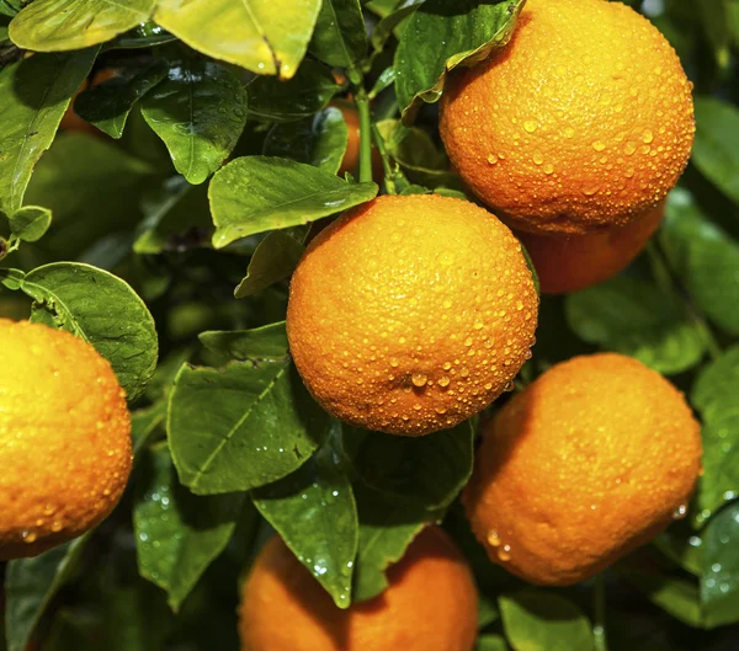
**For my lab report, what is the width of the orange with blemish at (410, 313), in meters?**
0.070 meters.

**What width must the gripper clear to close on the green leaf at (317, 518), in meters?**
0.028 meters.

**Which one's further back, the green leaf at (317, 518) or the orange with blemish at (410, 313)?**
The green leaf.

